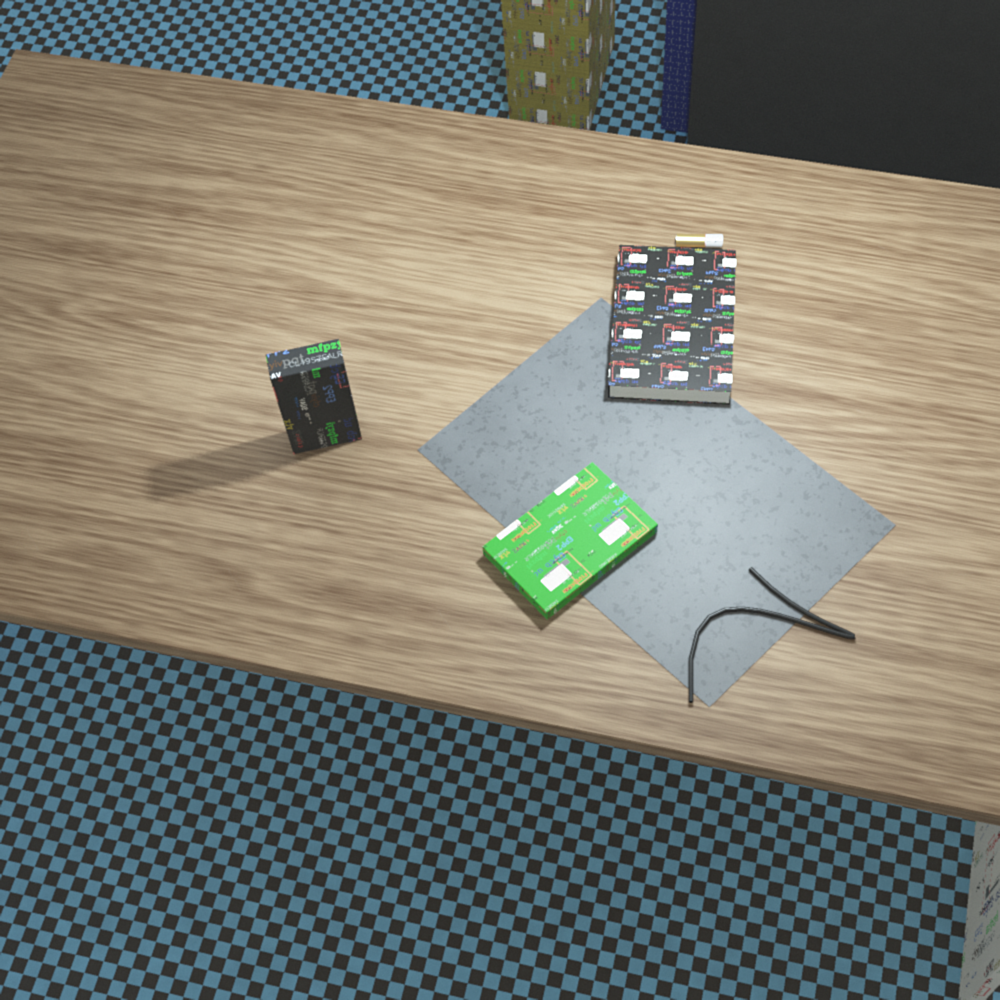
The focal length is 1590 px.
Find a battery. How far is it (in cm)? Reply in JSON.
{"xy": [699, 240], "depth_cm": 223.0}
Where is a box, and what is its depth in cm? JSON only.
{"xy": [569, 540], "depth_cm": 199.4}
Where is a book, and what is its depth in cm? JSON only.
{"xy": [673, 324], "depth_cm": 214.1}
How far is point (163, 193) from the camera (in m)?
2.348
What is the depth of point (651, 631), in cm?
194.9
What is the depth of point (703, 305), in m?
2.154
